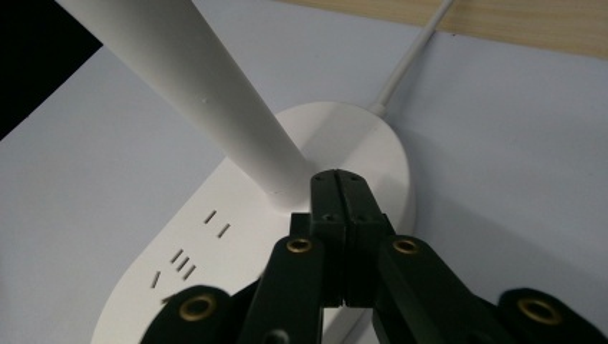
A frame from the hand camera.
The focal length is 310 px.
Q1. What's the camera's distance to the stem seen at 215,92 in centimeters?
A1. 8.3 cm

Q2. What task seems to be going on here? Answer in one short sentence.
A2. A gripper seems to be reaching towards a white device with socket-like slots, though the exact task isn't clear.

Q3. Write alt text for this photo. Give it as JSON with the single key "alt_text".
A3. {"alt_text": "A dark robot gripper with brass-coloured fittings in front of a white device with a slotted base, an upright post and a cable."}

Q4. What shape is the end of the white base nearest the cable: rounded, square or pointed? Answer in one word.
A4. Rounded

